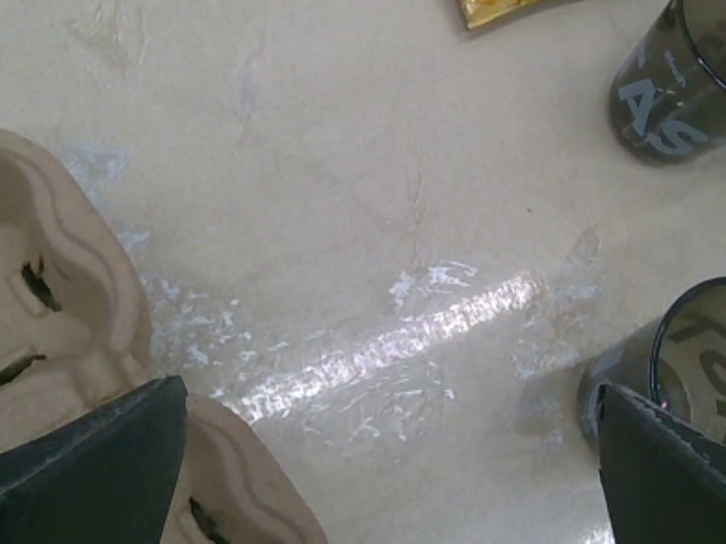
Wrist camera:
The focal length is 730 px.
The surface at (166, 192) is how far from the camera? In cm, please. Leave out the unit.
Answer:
33.9
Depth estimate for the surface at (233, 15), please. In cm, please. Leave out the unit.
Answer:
37.1
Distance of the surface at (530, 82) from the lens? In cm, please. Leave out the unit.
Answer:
39.5
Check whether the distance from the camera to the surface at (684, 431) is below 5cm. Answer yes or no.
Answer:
No.
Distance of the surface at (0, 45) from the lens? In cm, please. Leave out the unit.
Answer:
34.4
